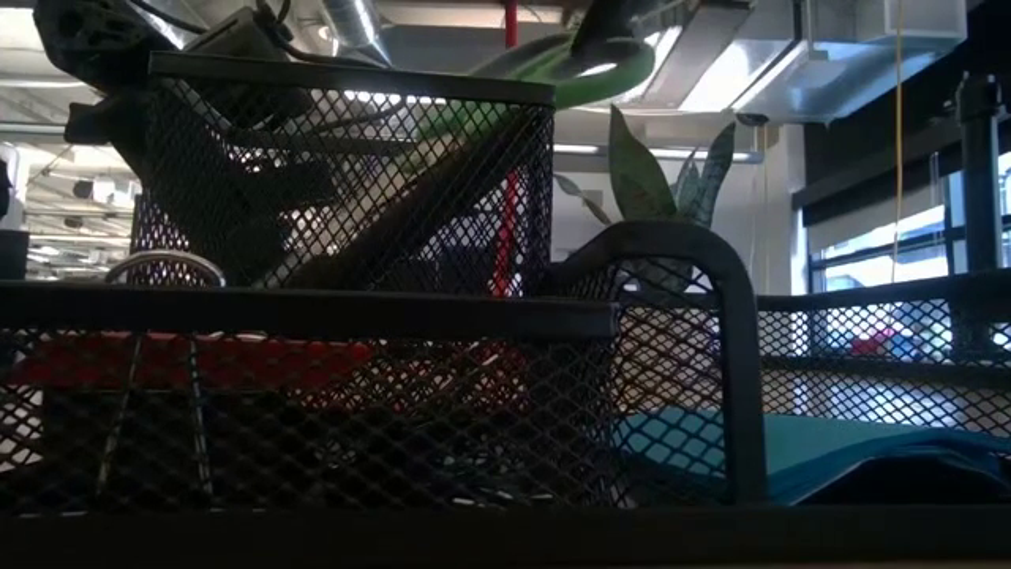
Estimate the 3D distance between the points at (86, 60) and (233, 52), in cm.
10.5
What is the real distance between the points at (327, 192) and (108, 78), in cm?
15.8
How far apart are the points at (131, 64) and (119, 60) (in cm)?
0.9
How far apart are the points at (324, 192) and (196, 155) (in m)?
0.084
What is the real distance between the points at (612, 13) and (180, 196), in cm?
30.5
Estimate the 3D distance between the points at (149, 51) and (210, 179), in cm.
8.7
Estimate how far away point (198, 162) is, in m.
0.348
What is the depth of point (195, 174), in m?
0.347
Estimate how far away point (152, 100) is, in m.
0.336
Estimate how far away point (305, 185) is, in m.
0.380
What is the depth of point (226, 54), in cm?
33.1
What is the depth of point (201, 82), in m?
0.331
